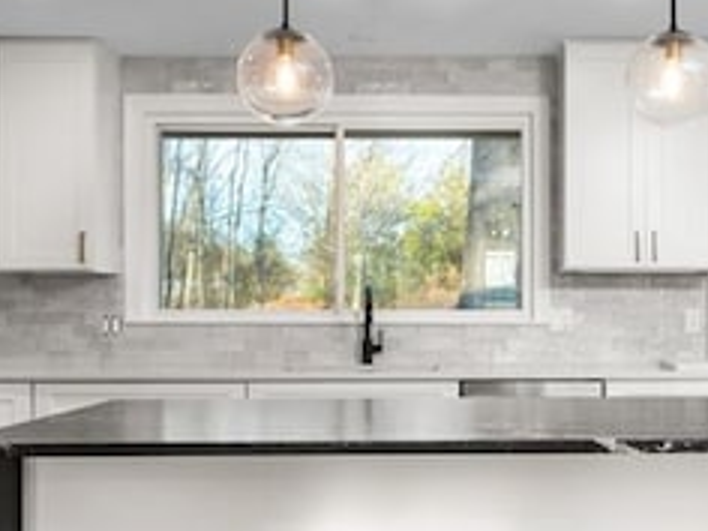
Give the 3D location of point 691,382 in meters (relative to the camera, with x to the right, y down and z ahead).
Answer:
(1.40, 0.49, 4.09)

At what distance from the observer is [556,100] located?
475 centimetres

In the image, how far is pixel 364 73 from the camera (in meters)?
4.84

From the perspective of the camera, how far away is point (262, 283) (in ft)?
16.2

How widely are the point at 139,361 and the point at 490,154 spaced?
1923 mm

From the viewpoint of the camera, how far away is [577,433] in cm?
193

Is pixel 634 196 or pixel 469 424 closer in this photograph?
pixel 469 424

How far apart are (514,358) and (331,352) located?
86 centimetres

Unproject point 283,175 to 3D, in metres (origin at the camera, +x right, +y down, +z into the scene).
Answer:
(-0.32, -0.43, 4.96)

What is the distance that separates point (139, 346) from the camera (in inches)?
194

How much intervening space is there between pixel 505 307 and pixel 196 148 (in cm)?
166

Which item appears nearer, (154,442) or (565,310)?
(154,442)

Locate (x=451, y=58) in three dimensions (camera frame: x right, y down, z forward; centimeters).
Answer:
(47, -97, 480)

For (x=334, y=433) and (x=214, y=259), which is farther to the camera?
(x=214, y=259)

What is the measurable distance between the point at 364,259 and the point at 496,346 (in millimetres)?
749

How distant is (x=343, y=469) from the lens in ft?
7.44

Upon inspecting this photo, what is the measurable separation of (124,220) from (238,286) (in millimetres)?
605

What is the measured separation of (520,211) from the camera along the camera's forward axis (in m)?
4.80

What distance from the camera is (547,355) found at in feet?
15.5

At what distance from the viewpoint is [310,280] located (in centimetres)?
490

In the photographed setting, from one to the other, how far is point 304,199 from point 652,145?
5.39 ft
